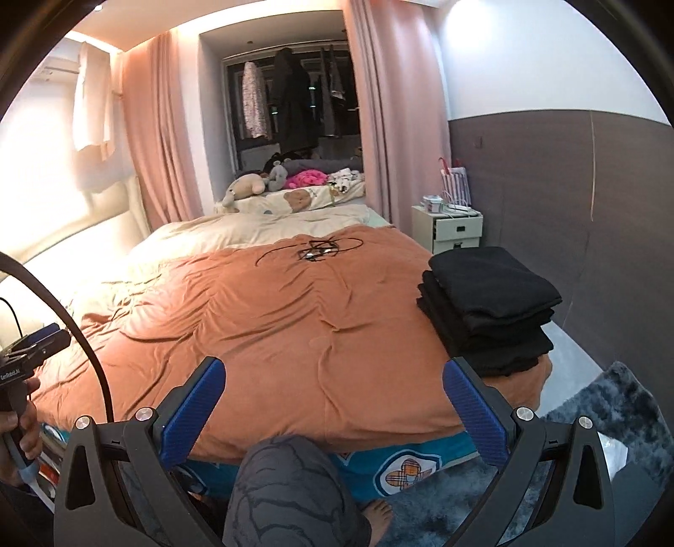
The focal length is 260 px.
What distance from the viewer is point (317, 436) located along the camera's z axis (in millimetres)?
291

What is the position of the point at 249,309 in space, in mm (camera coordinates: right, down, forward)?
(-173, 56, 529)

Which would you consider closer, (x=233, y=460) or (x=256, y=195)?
(x=233, y=460)

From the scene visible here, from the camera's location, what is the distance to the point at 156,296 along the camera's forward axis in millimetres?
632

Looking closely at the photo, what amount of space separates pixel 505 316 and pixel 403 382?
0.526 ft

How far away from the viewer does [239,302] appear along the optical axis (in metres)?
0.560

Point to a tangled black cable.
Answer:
(314, 250)

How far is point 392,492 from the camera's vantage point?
1.107 feet

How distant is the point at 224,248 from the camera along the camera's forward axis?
91.5cm

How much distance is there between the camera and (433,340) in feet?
1.290

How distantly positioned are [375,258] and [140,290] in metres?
0.706

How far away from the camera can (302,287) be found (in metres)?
0.591

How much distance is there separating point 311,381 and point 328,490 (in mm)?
161

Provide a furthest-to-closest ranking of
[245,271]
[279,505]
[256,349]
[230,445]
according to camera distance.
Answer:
1. [245,271]
2. [256,349]
3. [230,445]
4. [279,505]

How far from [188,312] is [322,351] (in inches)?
13.68

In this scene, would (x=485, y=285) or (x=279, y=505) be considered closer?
(x=279, y=505)

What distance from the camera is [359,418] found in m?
0.298

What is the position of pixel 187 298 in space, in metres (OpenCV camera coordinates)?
(-0.369, 0.039, 0.605)
